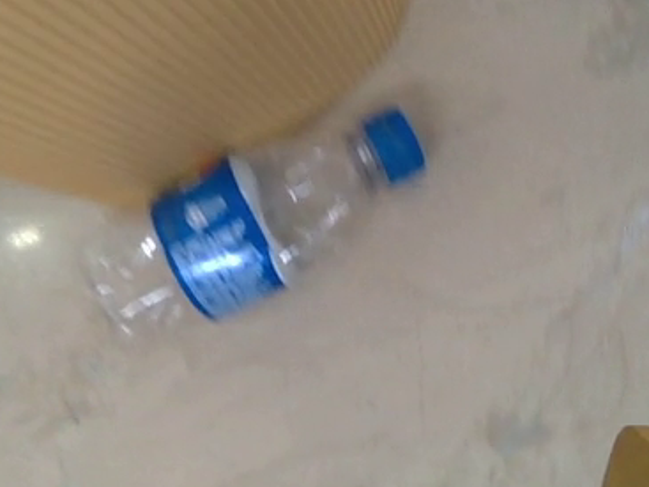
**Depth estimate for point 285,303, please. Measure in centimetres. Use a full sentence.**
In this image, the depth of point 285,303 is roughly 31.7 centimeters.

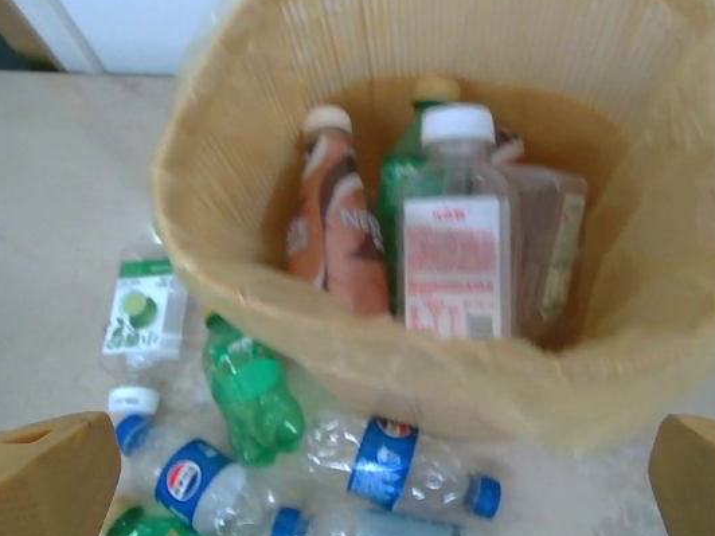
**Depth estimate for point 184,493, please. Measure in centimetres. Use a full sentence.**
In this image, the depth of point 184,493 is roughly 40.4 centimeters.

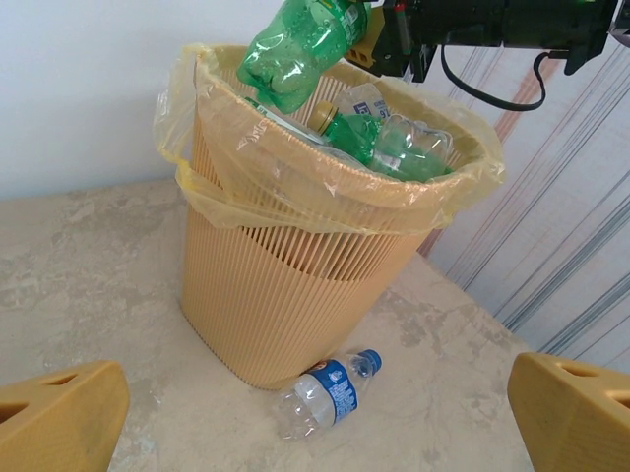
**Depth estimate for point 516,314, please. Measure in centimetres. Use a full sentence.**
In this image, the depth of point 516,314 is roughly 71.6 centimeters.

